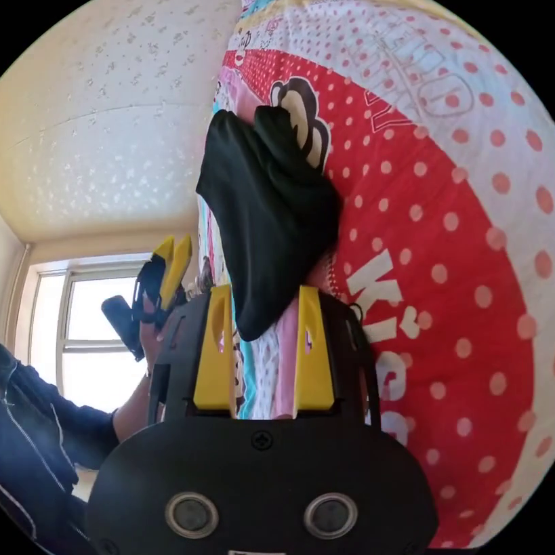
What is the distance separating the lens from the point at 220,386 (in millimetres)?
60

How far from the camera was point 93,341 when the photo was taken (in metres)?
1.135

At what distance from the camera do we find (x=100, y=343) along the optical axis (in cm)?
115.5

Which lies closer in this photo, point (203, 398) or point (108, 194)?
point (203, 398)

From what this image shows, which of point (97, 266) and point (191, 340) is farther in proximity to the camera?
point (97, 266)

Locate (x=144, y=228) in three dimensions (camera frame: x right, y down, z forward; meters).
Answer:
(-1.309, -0.519, 1.562)

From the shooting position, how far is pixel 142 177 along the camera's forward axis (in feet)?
3.669

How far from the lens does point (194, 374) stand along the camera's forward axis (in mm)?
62

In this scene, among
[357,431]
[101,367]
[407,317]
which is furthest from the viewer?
[101,367]

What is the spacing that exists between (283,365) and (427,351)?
13.2 cm

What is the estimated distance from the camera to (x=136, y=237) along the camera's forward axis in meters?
1.534

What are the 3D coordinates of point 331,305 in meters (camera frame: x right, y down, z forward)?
(0.029, 0.015, 0.100)

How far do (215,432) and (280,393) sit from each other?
0.465 ft

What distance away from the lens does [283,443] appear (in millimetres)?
40

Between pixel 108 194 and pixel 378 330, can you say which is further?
pixel 108 194

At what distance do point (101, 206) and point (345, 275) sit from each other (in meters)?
1.976

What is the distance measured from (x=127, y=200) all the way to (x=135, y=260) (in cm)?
60.9

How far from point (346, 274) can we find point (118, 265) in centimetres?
214.7

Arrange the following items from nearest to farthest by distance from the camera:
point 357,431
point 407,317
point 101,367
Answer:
1. point 357,431
2. point 407,317
3. point 101,367

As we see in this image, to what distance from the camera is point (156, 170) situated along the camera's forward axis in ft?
3.657

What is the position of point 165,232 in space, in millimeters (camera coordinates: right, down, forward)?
(-1114, -474, 1665)

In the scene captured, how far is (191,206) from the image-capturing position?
1543 mm

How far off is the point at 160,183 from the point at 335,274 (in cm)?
165.2
